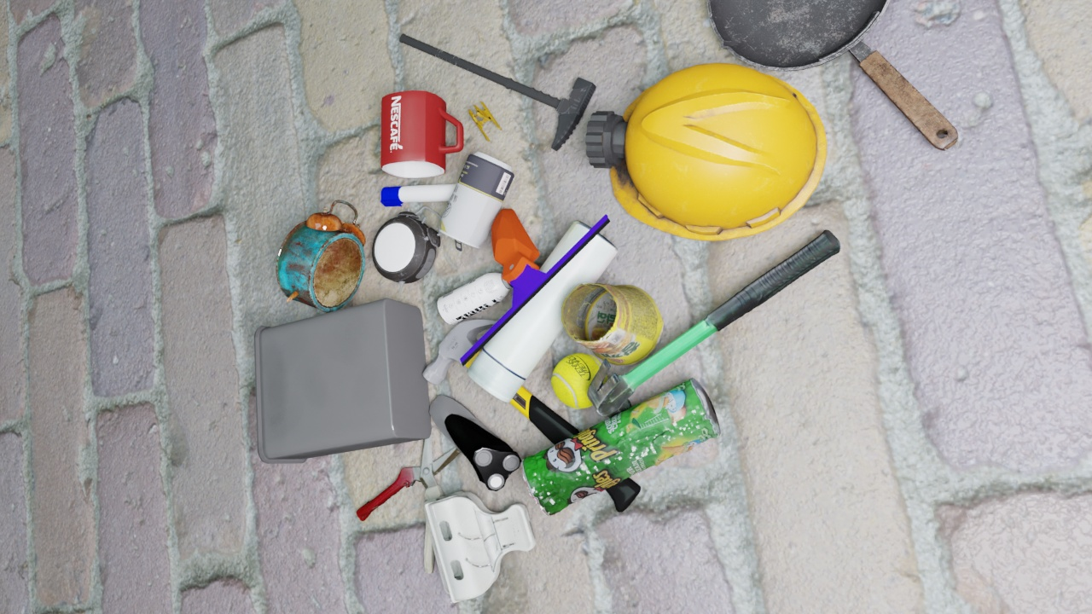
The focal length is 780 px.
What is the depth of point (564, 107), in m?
1.057
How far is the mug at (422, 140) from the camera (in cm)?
106.0
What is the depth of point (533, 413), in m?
0.962
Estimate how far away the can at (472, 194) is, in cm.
102.1
